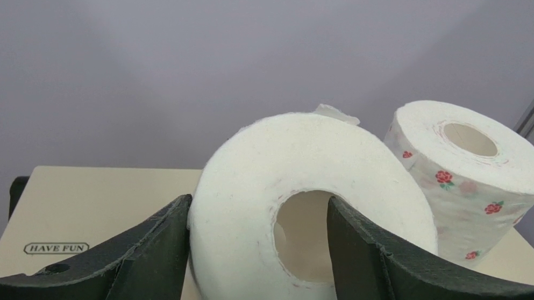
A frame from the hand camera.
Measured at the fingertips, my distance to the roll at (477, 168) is 16.0 cm.
